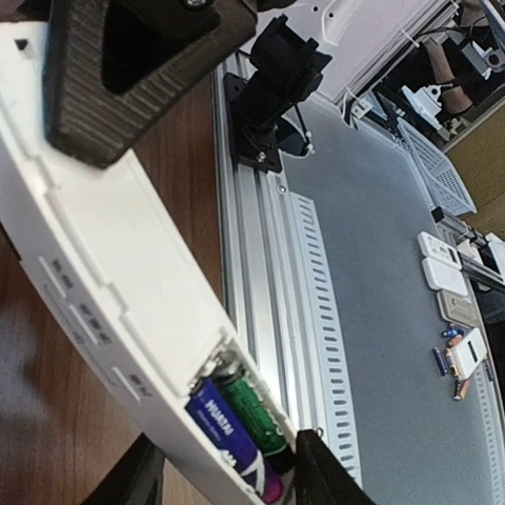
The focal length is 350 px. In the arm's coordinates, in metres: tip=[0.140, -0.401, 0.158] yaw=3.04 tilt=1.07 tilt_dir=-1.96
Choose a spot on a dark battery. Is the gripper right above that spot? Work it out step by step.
Dark battery: at (240, 394)
Going straight down, the gripper lands at: (228, 446)
Offset right in the image ≈ -0.007 m, after correcting for the viewing angle (in raw pixels, the point is right of the landing spot)
Offset up in the image ≈ 0.012 m
Image right, in the arm's axes = (cos(yaw), sin(yaw)) = (cos(3.04), sin(3.04)) = (-0.995, 0.101)
Image up, in the arm's axes = (-sin(yaw), cos(yaw)) = (-0.101, -0.995)
Move = offset right * image right + offset up * image up = -0.007 * (-0.995, 0.101) + 0.012 * (-0.101, -0.995) = (0.006, -0.013) m
Goal = tip + move = (0.140, -0.401) + (0.006, -0.013) = (0.146, -0.414) m
Length of the move = sqrt(0.006^2 + (-0.013)^2) = 0.014 m
Lined up (within 0.02 m)? 0.014 < 0.02, so yes
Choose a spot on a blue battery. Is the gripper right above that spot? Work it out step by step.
Blue battery: at (207, 407)
Going straight down, the gripper lands at: (228, 446)
Offset right in the image ≈ -0.018 m
Offset up in the image ≈ 0.007 m
Image right, in the arm's axes = (cos(yaw), sin(yaw)) = (cos(3.04), sin(3.04)) = (-0.995, 0.101)
Image up, in the arm's axes = (-sin(yaw), cos(yaw)) = (-0.101, -0.995)
Move = offset right * image right + offset up * image up = -0.018 * (-0.995, 0.101) + 0.007 * (-0.101, -0.995) = (0.017, -0.009) m
Goal = tip + move = (0.140, -0.401) + (0.017, -0.009) = (0.157, -0.410) m
Length of the move = sqrt(0.017^2 + (-0.009)^2) = 0.019 m
Lined up (within 0.02 m)? 0.019 < 0.02, so yes
